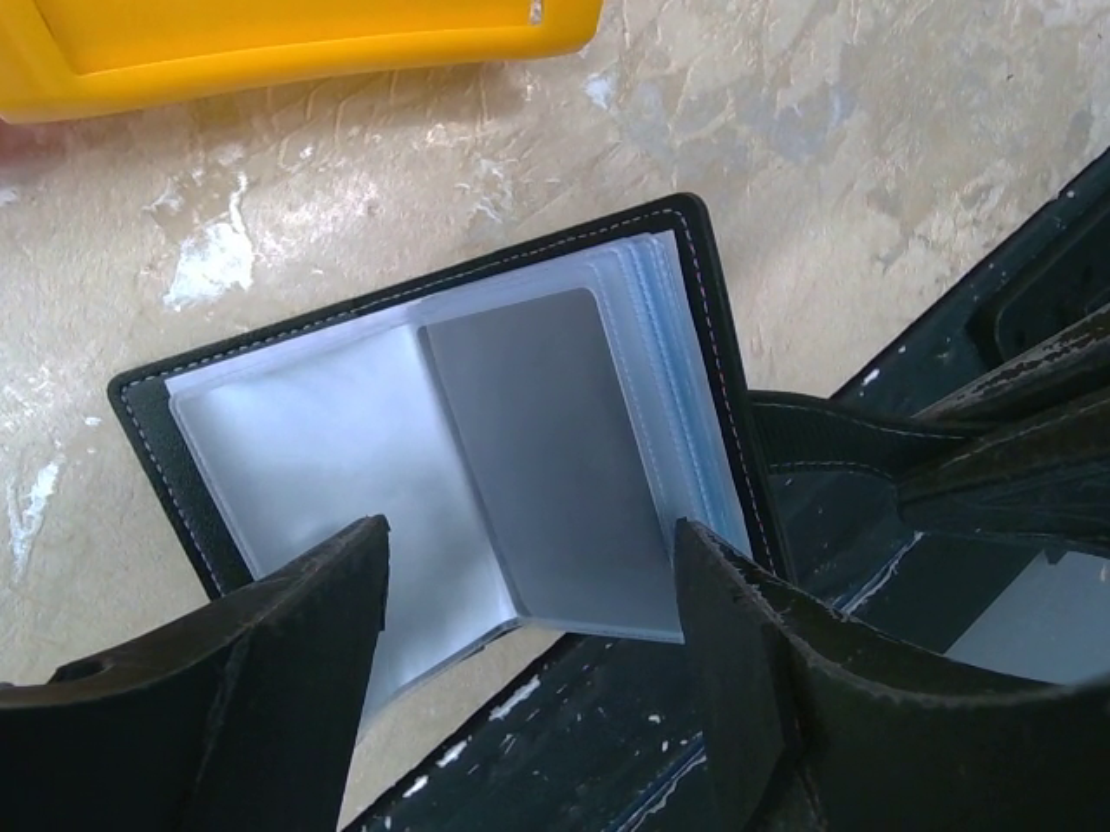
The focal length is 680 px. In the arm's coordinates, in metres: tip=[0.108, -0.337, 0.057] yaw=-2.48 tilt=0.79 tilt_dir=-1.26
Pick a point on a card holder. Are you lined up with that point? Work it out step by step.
Card holder: pixel (533, 406)
Going straight down, the gripper lands at: (497, 505)
Offset right in the image ~ 0.004 m
Offset up in the image ~ 0.027 m
Image right, in the arm's axes = (cos(yaw), sin(yaw)) = (cos(-2.48), sin(-2.48)) = (-0.789, -0.614)
Image up, in the arm's axes = (-sin(yaw), cos(yaw)) = (0.614, -0.789)
Move = offset right * image right + offset up * image up = 0.004 * (-0.789, -0.614) + 0.027 * (0.614, -0.789) = (0.013, -0.024) m
Goal = tip + move = (0.108, -0.337) + (0.013, -0.024) = (0.121, -0.361) m
Distance to move = sqrt(0.013**2 + (-0.024)**2) = 0.027 m
Lined up (within 0.02 m)? 0.027 >= 0.02, so no
